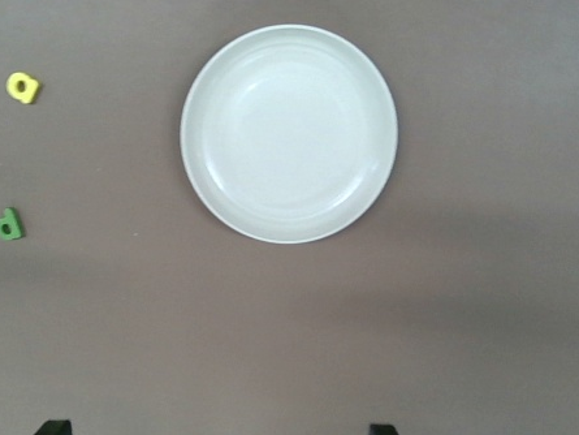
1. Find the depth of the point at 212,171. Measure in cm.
48.9 centimeters.
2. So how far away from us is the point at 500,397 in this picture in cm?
57.2 centimeters.
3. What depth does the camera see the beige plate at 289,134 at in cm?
48.8 centimeters.
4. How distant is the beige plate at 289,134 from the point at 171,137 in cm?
11.5 centimeters.
